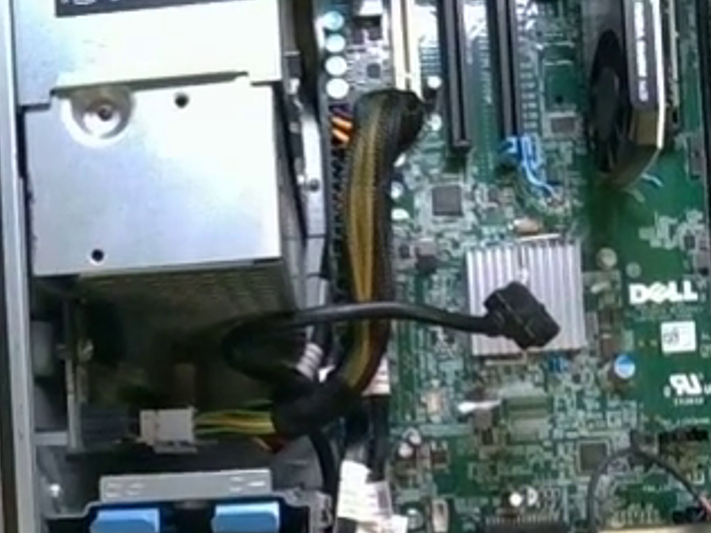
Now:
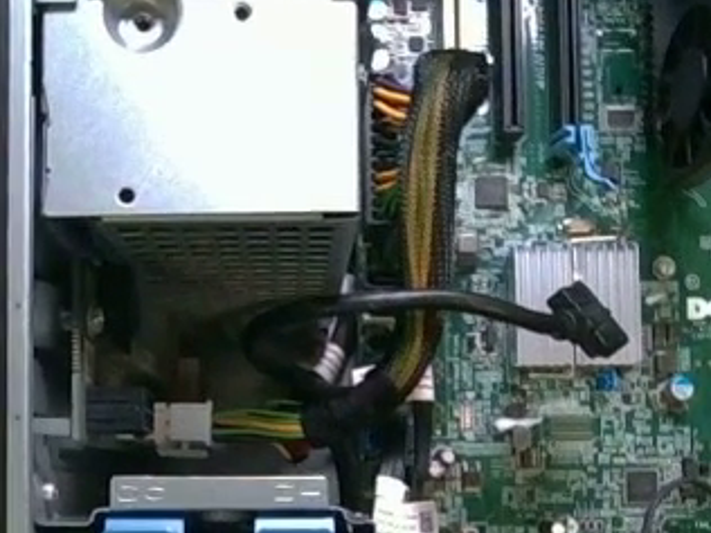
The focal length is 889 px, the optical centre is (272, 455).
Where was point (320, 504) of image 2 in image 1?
[264, 492]
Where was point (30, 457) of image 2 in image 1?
[35, 465]
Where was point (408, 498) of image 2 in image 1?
[370, 479]
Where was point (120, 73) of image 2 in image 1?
[88, 156]
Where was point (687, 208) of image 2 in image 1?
[626, 203]
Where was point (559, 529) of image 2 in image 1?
[516, 498]
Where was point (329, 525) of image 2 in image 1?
[273, 508]
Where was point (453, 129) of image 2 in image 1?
[387, 160]
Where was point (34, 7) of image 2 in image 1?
[17, 108]
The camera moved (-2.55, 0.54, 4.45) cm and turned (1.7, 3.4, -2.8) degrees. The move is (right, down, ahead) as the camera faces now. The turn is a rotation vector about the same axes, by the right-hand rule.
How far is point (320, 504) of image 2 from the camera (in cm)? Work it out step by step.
In image 1: (264, 492)
Lens distortion: small
Corrected for the turn = (264, 492) rotated by (-1.7, -3.4, 2.8) degrees = (209, 517)
Shift in x = 209 - 320 = -111 px
Pixels from centre = 209 - 272 = -63 px
Depth = (focal length · move right - pixels from centre · move ahead) / shift = (889 · (-2.55) - (-63) · 4.45) / (-111) = (-2266.95 - (-280.35)) / (-111) = -1986.6 / (-111) = 17.9 cm
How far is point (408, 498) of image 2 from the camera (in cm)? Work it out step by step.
In image 1: (370, 479)
Lens distortion: small
Corrected for the turn = (370, 479) rotated by (-1.7, -3.4, 2.8) degrees = (315, 509)
Shift in x = 315 - 408 = -93 px
Pixels from centre = 315 - 272 = 43 px
Depth = (focal length · move right - pixels from centre · move ahead) / shift = (889 · (-2.55) - 43 · 4.45) / (-93) = (-2266.95 - 191.35) / (-93) = -2458.3 / (-93) = 26.4 cm
